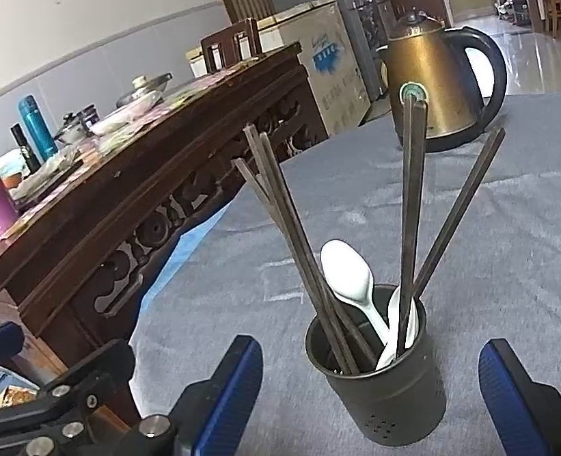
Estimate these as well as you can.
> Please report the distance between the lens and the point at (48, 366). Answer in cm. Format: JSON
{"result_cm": 57.7}
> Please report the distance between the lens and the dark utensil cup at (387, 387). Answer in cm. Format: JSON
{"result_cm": 23.7}
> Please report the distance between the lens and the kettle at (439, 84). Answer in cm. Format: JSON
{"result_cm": 60.3}
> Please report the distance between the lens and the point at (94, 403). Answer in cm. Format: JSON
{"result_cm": 13.7}
